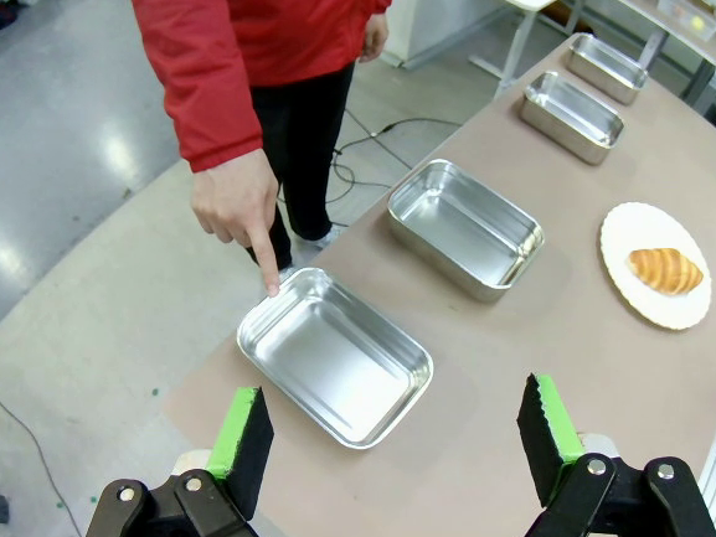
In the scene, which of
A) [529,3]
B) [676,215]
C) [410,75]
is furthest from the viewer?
[410,75]

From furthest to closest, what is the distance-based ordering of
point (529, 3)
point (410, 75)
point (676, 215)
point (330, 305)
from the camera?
point (410, 75)
point (529, 3)
point (676, 215)
point (330, 305)

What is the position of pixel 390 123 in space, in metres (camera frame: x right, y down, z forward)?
(0.146, -0.664, 1.985)

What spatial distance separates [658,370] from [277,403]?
0.501 m

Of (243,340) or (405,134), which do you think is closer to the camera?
(243,340)

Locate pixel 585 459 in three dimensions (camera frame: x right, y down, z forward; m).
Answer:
(0.053, 0.045, 0.089)

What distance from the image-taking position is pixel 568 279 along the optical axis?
1.882ft

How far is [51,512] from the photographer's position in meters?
1.083

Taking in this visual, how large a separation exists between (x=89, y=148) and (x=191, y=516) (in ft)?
7.400

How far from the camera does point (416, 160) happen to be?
1.879 metres

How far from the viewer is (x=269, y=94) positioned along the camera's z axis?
83.6 centimetres

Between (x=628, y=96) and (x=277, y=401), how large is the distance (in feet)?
2.890

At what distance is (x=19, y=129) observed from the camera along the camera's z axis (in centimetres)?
190.4

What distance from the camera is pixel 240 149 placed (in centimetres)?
44.7

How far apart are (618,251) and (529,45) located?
2.509m

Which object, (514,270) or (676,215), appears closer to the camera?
(514,270)

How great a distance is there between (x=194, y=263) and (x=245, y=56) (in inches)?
40.57

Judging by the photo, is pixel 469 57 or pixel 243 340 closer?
pixel 243 340

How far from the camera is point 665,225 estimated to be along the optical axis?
625mm

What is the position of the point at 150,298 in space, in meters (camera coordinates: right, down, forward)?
(-0.745, 0.105, 1.503)

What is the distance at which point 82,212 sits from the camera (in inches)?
65.60

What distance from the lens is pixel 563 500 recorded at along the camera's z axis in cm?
7.8

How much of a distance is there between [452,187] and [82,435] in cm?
139.5
